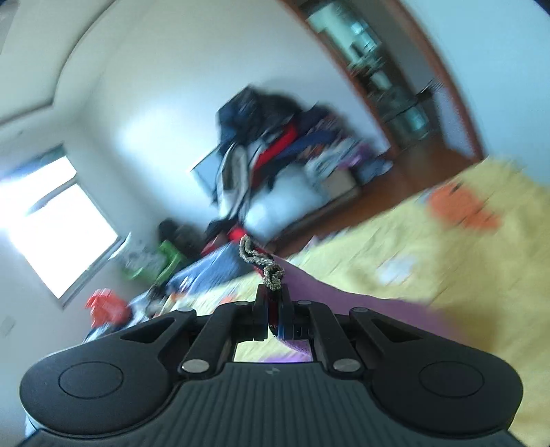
What's nearer the camera in this picture, the bedspread near (463, 261) or the spot at (183, 163)?
the bedspread near (463, 261)
Now find how far the spot at (329, 21) is from the bedspread near (463, 261).
3.77 metres
Tell me the distance from the camera to the spot at (85, 170).
2.43 metres
How far into the scene is the spot at (94, 59), counting from the camera?
1.77 metres
If you stretched a string from the spot at (85, 170) straight to the spot at (246, 53), how long would it be?
2.28 metres
Report the point-to-point distance between the spot at (94, 59) and the spot at (183, 163).
1.68 metres
Checking: how far is the spot at (62, 317) from the spot at (308, 41)?
3.20 metres
